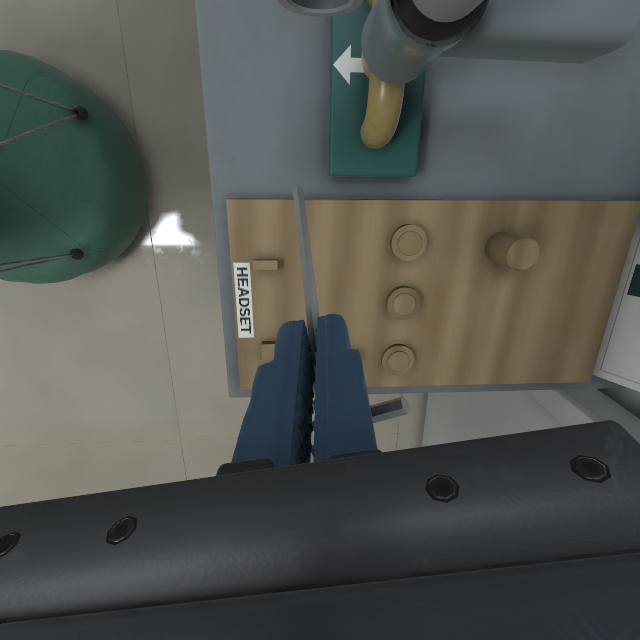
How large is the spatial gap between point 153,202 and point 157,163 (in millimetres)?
107

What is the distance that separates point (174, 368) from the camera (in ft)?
4.170

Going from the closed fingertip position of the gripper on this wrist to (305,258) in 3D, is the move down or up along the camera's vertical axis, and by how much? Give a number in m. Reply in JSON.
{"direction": "up", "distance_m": 0.035}

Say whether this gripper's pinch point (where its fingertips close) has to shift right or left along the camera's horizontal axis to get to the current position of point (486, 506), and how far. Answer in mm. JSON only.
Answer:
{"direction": "right", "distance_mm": 25}

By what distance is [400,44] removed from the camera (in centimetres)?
20.1

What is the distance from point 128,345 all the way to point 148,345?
0.064 meters

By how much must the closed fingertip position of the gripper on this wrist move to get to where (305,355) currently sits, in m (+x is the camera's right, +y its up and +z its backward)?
(-0.003, -0.005, 0.023)

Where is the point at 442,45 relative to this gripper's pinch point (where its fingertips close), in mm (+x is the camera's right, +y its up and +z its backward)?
(63, 144, -35)

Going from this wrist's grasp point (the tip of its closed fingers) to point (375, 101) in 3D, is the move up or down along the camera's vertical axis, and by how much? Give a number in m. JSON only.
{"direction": "up", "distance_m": 0.171}

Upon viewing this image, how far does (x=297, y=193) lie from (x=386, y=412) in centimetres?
11.8

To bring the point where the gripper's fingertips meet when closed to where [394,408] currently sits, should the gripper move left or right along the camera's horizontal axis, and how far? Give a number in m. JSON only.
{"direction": "right", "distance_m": 0.025}

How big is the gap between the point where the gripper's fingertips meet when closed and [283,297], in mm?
239

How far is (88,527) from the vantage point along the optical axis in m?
0.062

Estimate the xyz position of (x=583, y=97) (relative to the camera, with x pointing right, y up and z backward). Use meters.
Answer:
(0.242, 0.204, -0.346)

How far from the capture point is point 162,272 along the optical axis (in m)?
1.156

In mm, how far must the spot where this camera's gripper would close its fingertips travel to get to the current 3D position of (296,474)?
91

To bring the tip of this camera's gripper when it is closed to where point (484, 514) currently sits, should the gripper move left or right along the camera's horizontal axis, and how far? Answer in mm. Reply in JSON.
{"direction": "right", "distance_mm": 24}

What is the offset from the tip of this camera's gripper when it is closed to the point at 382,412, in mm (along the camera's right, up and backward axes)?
(22, -22, 31)

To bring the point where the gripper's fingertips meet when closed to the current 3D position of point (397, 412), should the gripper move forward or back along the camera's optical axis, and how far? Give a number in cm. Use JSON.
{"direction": "back", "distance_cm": 3.3}

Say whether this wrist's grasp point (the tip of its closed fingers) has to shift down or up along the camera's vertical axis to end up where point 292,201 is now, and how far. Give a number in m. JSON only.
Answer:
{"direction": "up", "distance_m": 0.119}
